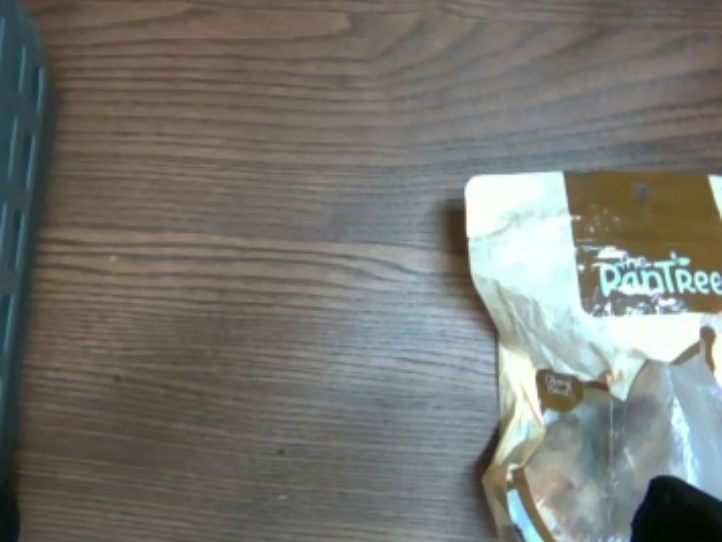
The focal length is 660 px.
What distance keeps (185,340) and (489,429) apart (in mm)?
155

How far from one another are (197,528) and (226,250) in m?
0.136

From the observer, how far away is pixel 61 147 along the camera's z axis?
333mm

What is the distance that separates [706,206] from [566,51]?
0.110 metres

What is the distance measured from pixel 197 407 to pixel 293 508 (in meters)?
0.067

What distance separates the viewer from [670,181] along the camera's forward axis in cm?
29.8

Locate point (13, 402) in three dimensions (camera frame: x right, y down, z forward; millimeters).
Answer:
(-168, 64, 307)

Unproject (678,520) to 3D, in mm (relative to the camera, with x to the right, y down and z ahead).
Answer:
(41, 33, 88)

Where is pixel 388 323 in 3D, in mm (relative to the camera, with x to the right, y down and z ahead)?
(13, 26, 328)

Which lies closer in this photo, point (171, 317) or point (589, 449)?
point (589, 449)

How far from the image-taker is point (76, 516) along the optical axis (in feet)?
1.021

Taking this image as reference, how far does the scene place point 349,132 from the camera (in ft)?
1.114

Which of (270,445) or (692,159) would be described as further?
(692,159)

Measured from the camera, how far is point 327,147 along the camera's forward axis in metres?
0.338

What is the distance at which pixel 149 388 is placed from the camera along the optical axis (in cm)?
32.0

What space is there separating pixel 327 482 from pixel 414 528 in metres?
0.047

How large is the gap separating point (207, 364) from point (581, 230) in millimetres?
184

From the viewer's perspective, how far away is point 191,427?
0.318 metres

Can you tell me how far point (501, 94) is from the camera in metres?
0.345

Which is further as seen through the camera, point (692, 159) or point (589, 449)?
point (692, 159)

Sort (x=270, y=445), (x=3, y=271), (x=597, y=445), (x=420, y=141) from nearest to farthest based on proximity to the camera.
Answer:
(x=3, y=271) → (x=597, y=445) → (x=270, y=445) → (x=420, y=141)

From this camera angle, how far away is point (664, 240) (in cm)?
28.6

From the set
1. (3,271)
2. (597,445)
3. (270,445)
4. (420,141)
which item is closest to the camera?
(3,271)
